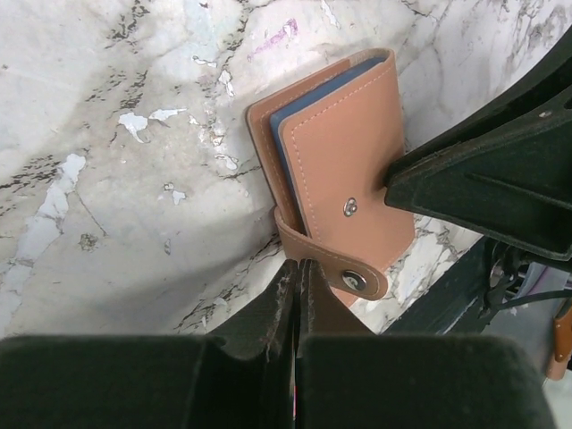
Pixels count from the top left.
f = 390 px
The z-distance from the camera to point (413, 129) is 21.7 centimeters.
Measured from the camera, the farther of point (471, 198) and point (151, 214) is point (471, 198).
Between point (492, 122) and point (44, 139), the distance is 16.3 centimeters.
Point (503, 65) appears at a camera distance of 27.1 centimeters.
The estimated distance from point (353, 94) to point (413, 129) is 8.0 centimeters.
Between point (44, 139) and point (353, 94), the one that lies farther from the camera is point (353, 94).
